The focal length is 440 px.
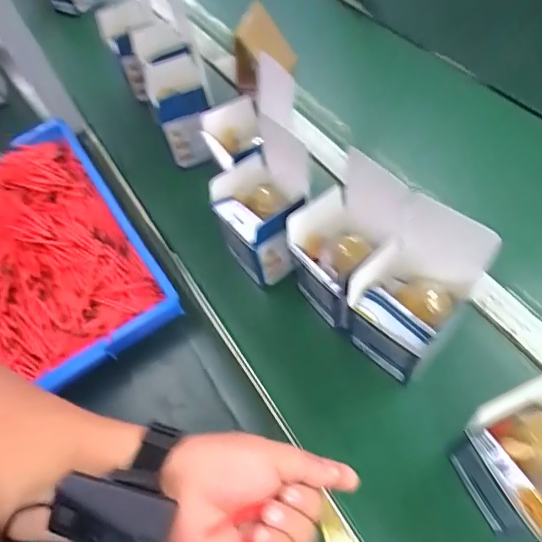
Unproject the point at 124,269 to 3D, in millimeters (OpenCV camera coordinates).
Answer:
(-185, -2, 555)

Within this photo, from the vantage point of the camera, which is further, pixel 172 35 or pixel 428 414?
pixel 172 35

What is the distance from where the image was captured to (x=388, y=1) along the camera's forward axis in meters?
0.890

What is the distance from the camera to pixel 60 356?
0.510m

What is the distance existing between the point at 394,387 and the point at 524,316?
0.164 meters

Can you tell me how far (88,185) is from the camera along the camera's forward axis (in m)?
0.643

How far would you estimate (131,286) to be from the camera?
1.764 ft

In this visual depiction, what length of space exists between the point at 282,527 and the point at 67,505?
5.53 inches

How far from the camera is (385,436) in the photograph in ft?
1.510

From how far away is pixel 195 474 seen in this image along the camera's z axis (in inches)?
11.31

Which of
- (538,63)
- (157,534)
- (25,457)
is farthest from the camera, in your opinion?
(538,63)

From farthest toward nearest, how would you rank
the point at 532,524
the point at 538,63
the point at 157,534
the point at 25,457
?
the point at 538,63, the point at 532,524, the point at 25,457, the point at 157,534

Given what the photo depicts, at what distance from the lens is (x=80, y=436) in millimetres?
287

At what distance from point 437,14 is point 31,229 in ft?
3.058

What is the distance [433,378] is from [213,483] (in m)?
0.268

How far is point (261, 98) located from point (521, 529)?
516 mm

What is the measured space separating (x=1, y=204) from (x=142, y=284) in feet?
0.891

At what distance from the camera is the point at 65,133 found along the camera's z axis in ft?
2.291

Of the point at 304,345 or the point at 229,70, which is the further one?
the point at 229,70

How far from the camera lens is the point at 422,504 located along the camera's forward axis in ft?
1.422

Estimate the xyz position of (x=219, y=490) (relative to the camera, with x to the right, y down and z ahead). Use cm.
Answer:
(-3.4, 14.5, 28.8)

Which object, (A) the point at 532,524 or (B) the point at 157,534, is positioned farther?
(A) the point at 532,524

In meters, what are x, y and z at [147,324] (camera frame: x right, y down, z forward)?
(-0.143, 0.062, 0.506)
